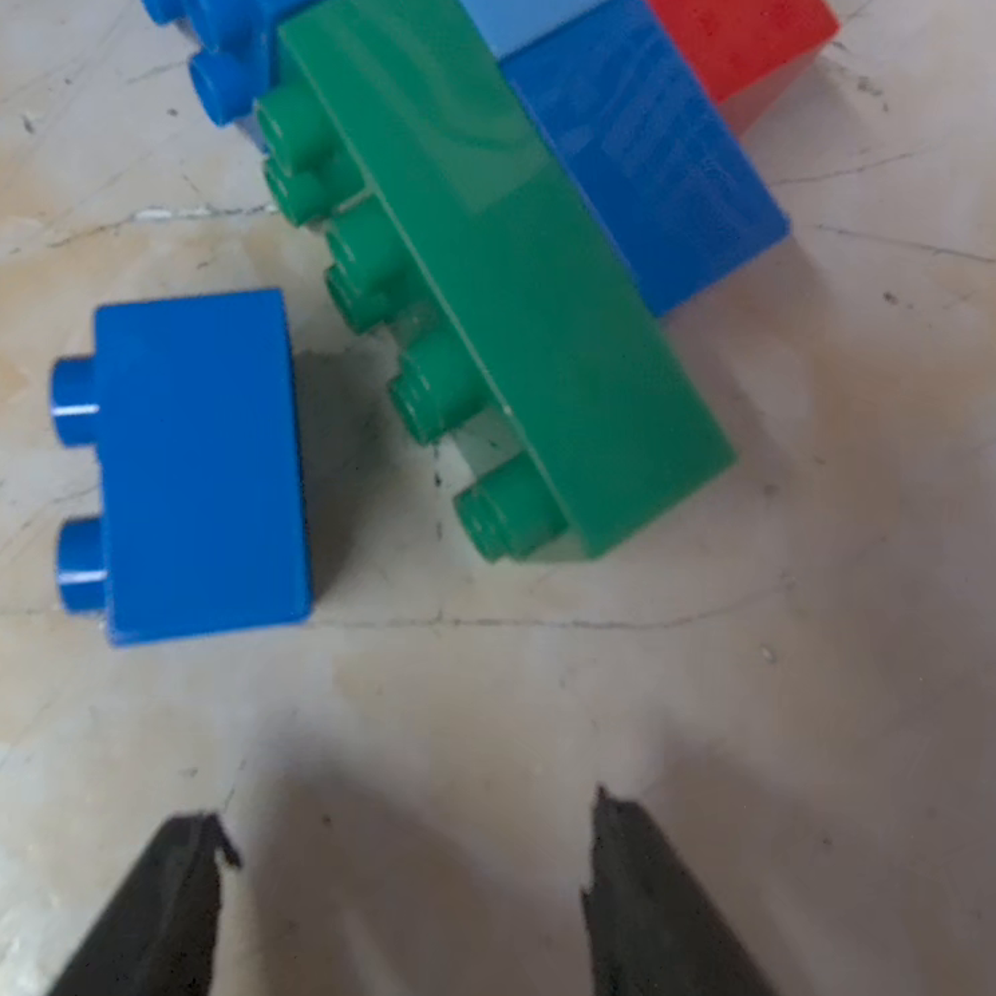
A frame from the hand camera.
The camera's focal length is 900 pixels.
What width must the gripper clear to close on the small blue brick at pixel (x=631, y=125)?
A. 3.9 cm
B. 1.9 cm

B.

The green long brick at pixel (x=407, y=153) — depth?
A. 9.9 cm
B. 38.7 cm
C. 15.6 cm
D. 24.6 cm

A.

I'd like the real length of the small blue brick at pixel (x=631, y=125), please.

3.2 cm

